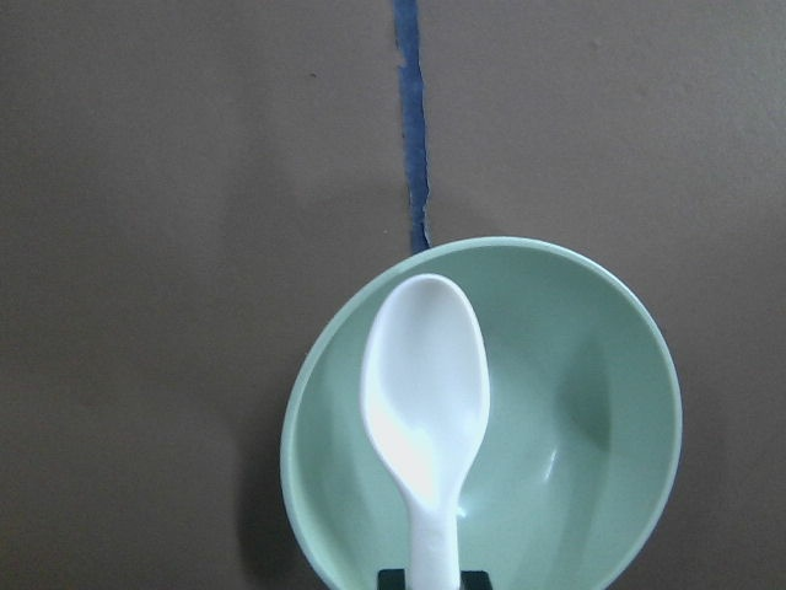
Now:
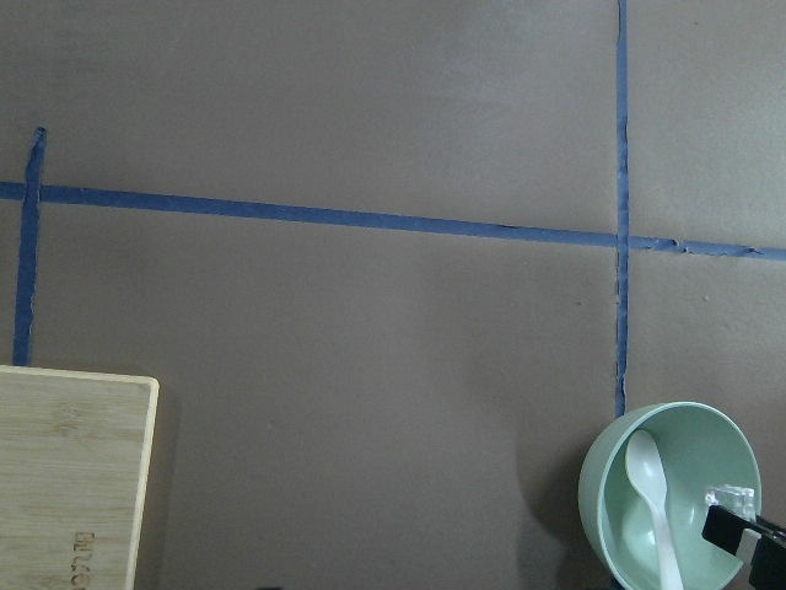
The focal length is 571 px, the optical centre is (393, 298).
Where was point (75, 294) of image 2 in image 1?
out of view
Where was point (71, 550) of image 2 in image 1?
out of view
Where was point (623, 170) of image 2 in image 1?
out of view
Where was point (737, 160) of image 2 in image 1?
out of view
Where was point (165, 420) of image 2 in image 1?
out of view
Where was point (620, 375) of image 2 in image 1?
[419, 212]
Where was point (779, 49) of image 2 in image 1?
out of view
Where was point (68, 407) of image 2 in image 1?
out of view
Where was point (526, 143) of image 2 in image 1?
out of view
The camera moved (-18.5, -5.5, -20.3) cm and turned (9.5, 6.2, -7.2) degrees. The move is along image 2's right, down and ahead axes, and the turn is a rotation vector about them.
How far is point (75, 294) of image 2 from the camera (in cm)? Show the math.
Match in image 1: out of view, so can't triangulate
Depth by eye ≈ 33.2 cm
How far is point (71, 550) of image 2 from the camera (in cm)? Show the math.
Match in image 1: out of view, so can't triangulate
Depth by eye ≈ 31.2 cm
